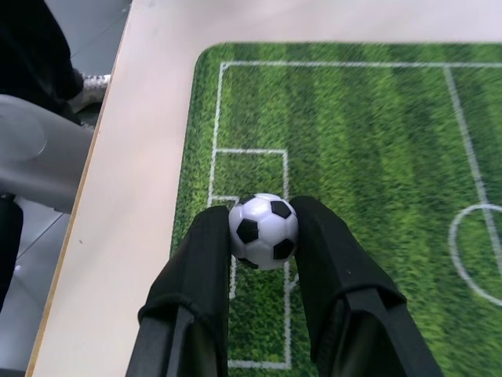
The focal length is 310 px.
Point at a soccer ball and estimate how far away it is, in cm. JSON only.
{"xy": [263, 231], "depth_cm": 8.4}
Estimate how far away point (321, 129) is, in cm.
14.0
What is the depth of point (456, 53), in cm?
15.3
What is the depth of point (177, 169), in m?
0.137
